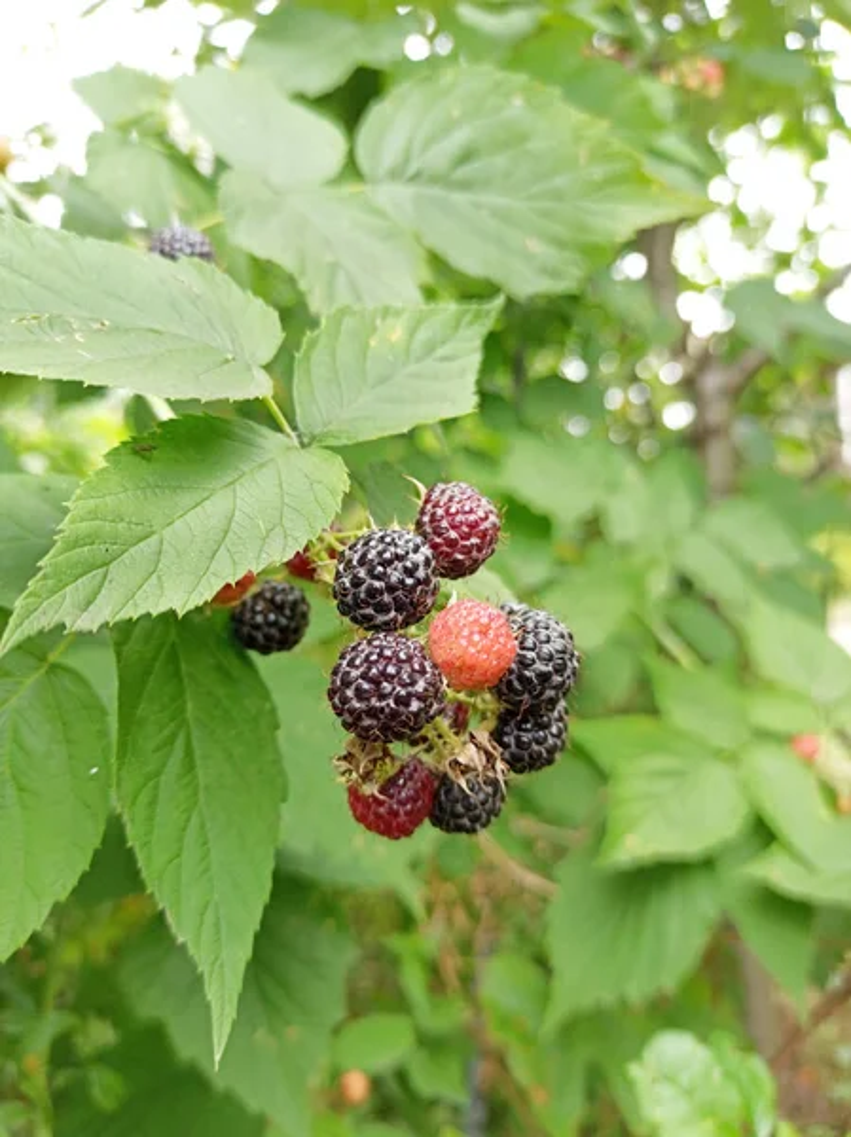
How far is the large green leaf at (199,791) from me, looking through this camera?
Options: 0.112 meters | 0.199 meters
0.199 meters
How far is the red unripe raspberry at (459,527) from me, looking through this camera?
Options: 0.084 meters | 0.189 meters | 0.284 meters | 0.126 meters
0.189 meters
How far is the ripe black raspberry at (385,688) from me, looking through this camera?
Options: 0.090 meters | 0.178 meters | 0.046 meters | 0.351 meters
0.178 meters
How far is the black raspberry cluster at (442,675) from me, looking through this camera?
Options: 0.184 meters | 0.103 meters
0.184 meters
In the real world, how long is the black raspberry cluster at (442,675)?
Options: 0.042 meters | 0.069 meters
0.042 meters
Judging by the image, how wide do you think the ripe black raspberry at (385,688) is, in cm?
1.3 centimeters
